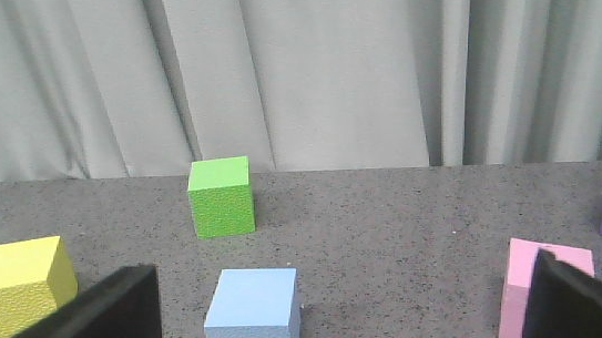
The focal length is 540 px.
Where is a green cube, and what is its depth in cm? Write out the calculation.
Position in the image: (220, 182)
Opposite edges: (216, 160), (224, 234)
Size in the image = sqrt((224 - 216)^2 + (234 - 160)^2) = 74 px
True size: about 8.1 cm
Depth = focal length * true size / size in the image = 540 * 8.1 / 74 = 59.1 cm
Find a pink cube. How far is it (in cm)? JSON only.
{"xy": [522, 251], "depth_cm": 44.2}
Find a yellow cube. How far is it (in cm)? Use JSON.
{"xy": [30, 276], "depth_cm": 43.6}
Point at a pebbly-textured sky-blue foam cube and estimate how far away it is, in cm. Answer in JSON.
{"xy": [252, 326], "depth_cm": 38.2}
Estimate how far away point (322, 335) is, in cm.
45.1
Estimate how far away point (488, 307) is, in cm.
47.1
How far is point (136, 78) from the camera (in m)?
0.626
